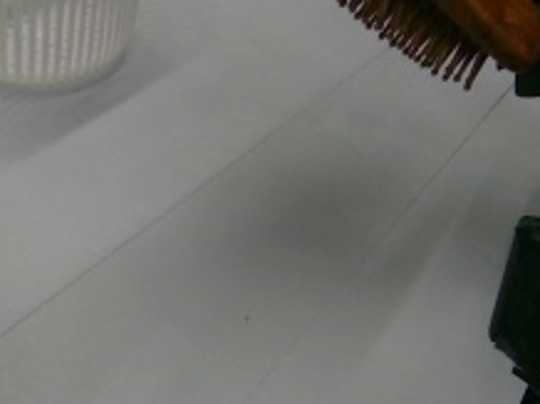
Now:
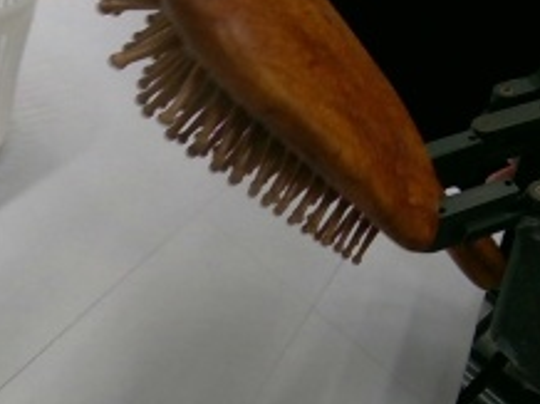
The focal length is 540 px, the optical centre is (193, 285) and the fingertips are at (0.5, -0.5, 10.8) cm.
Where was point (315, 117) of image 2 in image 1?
out of view
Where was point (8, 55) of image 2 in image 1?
out of view
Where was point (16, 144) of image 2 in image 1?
[139, 47]
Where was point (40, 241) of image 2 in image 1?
[160, 128]
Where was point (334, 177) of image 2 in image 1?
out of view
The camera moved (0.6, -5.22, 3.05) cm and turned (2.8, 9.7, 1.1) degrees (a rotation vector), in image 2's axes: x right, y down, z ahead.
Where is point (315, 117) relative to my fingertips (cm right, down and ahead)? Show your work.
Same point in image 1: out of view, so can't triangulate
Depth ~ 13.8 cm
Right of the camera = (x - centre x) * depth / focal length = (315 - 193) * 13.8 / 540 = 3.1 cm
Down from the camera = (y - centre y) * depth / focal length = (117 - 285) * 13.8 / 540 = -4.3 cm
From the fingertips = (right, down, depth) - fingertips = (3.1, -4.3, 13.8) - (0.5, -0.5, 10.8) = (2.6, -3.8, 3.0) cm
Between the fingers? no
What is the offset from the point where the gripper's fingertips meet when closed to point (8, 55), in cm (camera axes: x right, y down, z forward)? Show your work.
Same point in image 1: out of view, so can't triangulate
Depth ~ 23.8 cm
Right of the camera = (x - centre x) * depth / focal length = (8 - 193) * 23.8 / 540 = -8.2 cm
Down from the camera = (y - centre y) * depth / focal length = (55 - 285) * 23.8 / 540 = -10.1 cm
From the fingertips = (right, down, depth) - fingertips = (-8.2, -10.1, 23.8) - (0.5, -0.5, 10.8) = (-8.7, -9.6, 13.0) cm
Between the fingers? no
